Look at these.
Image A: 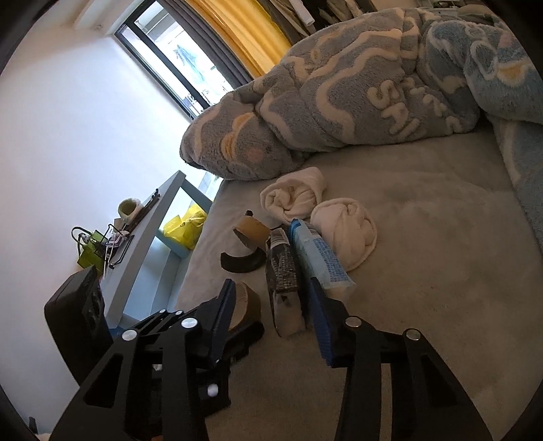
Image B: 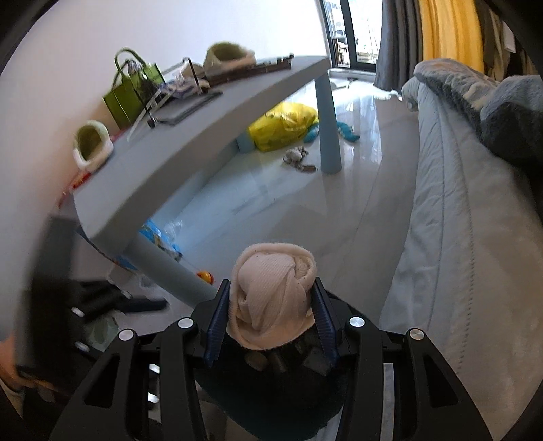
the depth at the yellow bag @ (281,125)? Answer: 885 mm
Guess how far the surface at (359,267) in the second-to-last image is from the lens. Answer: 154 mm
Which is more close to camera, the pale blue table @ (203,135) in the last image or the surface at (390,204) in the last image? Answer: the pale blue table @ (203,135) in the last image
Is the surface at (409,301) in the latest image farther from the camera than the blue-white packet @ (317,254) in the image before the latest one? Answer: yes
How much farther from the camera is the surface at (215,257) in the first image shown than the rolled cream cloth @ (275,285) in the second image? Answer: 173 mm
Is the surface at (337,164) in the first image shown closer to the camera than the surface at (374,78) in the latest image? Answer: yes
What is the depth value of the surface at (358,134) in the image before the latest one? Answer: 232 mm
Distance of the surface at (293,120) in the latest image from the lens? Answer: 909 mm
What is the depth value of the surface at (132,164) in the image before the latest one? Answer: 1209 mm
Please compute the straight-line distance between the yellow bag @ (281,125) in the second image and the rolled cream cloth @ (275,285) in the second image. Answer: 942 mm
